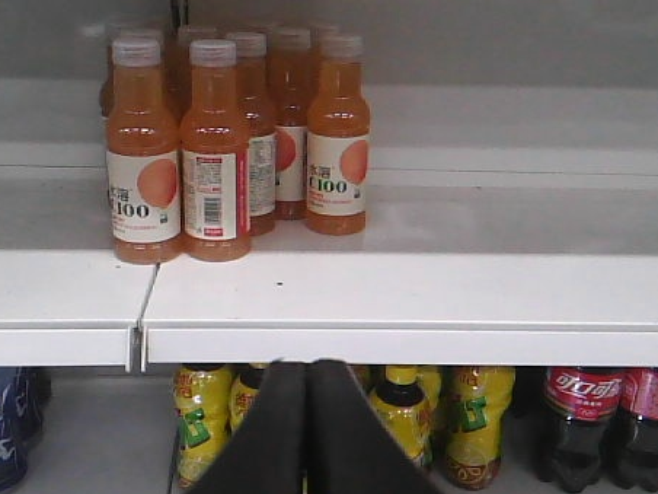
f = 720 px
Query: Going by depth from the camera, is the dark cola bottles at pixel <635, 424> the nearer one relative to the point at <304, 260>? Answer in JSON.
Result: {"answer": false}
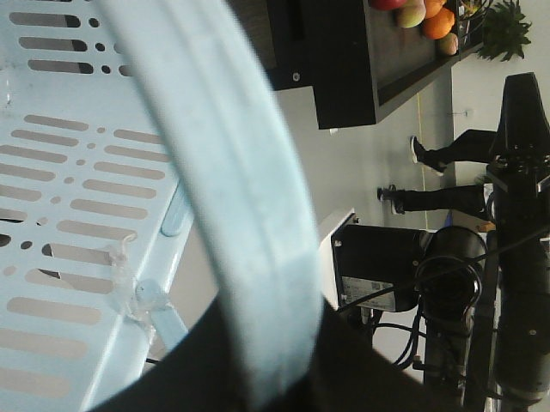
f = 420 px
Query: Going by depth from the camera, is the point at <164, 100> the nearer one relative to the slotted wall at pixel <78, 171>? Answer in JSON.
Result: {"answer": true}
